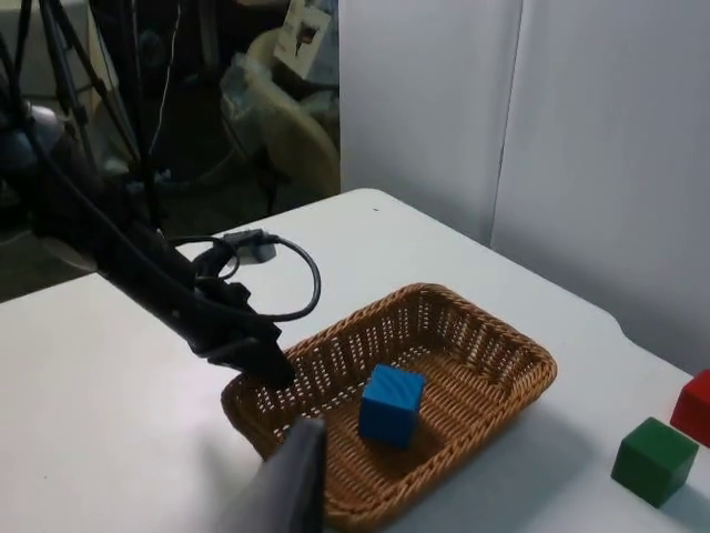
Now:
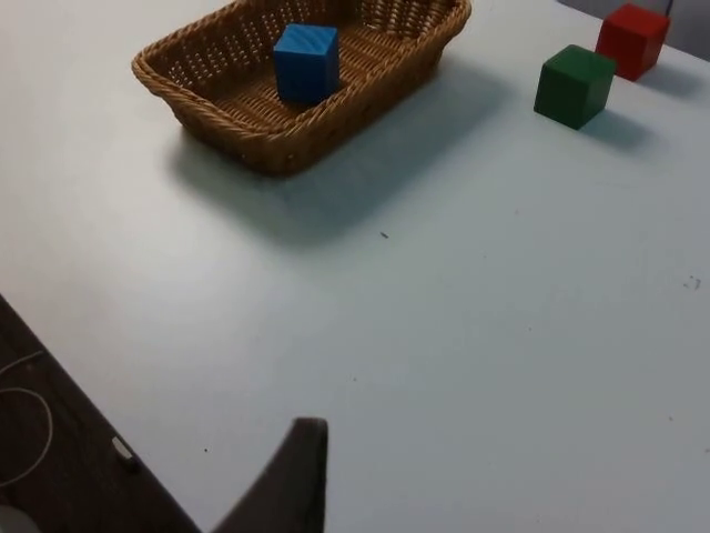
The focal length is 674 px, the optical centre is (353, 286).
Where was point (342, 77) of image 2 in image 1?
[421, 413]
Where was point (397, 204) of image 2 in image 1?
out of view
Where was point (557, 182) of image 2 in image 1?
out of view
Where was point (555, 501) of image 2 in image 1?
out of view
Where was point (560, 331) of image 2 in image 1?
out of view
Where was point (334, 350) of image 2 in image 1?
out of view
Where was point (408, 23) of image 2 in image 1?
[489, 362]
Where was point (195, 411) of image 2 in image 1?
out of view
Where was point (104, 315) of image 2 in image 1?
out of view
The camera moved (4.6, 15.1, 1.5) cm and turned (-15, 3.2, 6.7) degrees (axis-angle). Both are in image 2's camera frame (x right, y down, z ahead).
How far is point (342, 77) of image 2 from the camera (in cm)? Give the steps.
Same point in image 1: (421, 413)
Lens distortion: small
Corrected for the turn = (421, 413) rotated by (15, -3.2, -6.7) degrees = (386, 229)
Disparity in y = 229 - 77 = 152 px
Pixels from centre = 229 - 286 = -57 px
Depth = (focal length * move down - pixels from centre * move ahead) / disparity = (674 * 15.1 - (-57) * 1.5) / 152 = (10177.4 - (-85.5)) / 152 = 10262.9 / 152 = 67.5 cm
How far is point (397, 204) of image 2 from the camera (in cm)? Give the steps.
Same point in image 1: out of view, so can't triangulate
Depth ~ 57.4 cm
